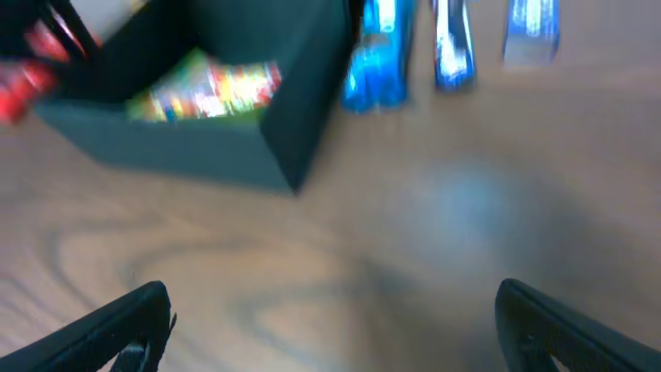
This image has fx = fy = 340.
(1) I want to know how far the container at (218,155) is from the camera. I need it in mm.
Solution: 233 millimetres
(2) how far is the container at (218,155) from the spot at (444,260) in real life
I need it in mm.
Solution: 164 millimetres
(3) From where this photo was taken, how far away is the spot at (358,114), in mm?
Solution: 286 millimetres
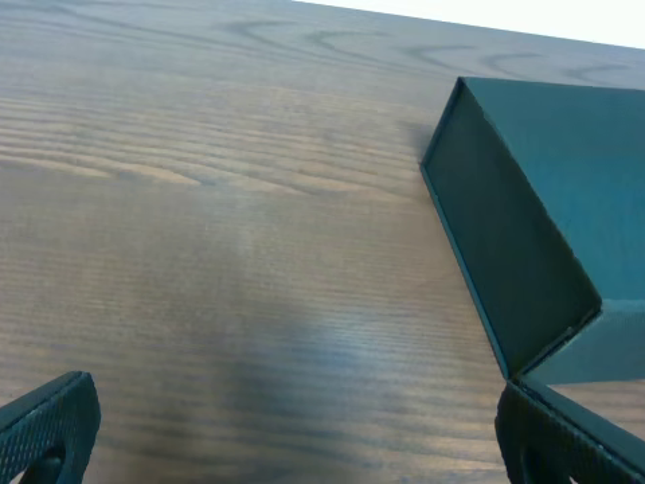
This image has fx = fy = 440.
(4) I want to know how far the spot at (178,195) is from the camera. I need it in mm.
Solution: 294 millimetres
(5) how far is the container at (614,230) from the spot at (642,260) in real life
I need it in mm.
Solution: 18 millimetres
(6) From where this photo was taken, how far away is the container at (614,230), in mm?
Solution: 217 millimetres
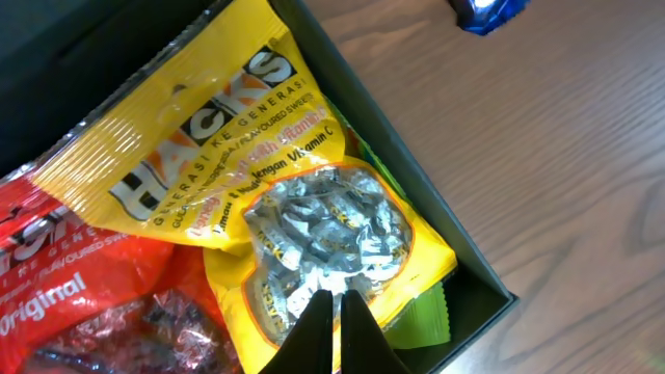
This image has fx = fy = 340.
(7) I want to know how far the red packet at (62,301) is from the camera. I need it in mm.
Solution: 124 millimetres
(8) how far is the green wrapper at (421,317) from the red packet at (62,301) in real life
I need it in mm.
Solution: 150 millimetres
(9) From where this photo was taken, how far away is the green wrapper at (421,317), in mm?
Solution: 164 millimetres
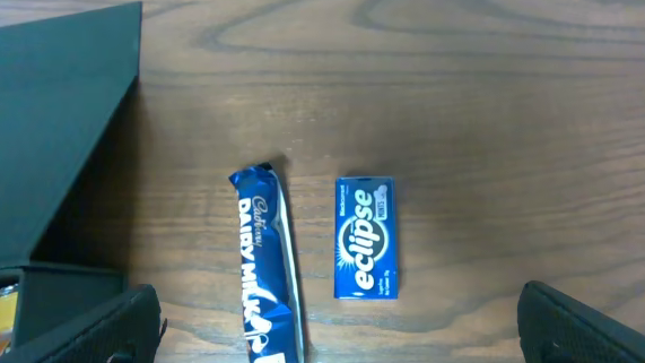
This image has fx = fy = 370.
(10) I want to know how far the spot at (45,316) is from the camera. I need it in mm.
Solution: 203 millimetres
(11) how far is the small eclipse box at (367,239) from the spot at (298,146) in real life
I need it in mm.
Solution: 92 millimetres
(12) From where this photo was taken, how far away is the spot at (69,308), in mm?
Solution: 219 millimetres
